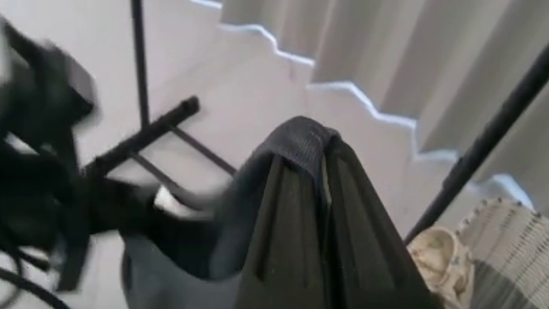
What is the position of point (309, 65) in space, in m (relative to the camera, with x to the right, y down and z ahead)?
(0.123, -0.311, 1.599)

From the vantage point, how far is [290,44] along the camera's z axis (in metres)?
1.586

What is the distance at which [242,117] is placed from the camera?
1389mm

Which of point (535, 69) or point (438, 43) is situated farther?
point (438, 43)

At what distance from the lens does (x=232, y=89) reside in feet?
4.794

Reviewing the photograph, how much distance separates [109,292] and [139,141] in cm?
41.4

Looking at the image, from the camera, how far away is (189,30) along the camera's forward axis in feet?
5.321

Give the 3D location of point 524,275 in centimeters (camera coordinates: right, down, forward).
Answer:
(43.2, 21.0, 77.9)

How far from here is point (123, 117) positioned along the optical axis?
1.305m

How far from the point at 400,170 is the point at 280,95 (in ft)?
1.465

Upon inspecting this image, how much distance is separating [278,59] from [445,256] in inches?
45.14

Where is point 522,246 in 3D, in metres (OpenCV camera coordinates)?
(0.421, 0.156, 0.766)

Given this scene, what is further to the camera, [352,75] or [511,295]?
[352,75]

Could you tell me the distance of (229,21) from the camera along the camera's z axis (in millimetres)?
1650

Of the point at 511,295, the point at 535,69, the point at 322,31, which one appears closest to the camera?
the point at 535,69

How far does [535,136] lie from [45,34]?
150.1 centimetres

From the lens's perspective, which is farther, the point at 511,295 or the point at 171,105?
the point at 171,105

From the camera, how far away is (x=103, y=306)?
3.130ft

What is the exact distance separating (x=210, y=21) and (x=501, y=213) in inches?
49.11

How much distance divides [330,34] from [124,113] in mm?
672

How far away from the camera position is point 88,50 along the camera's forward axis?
1.467 metres

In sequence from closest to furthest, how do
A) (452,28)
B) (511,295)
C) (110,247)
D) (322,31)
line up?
(511,295), (110,247), (452,28), (322,31)

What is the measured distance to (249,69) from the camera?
1.536 meters
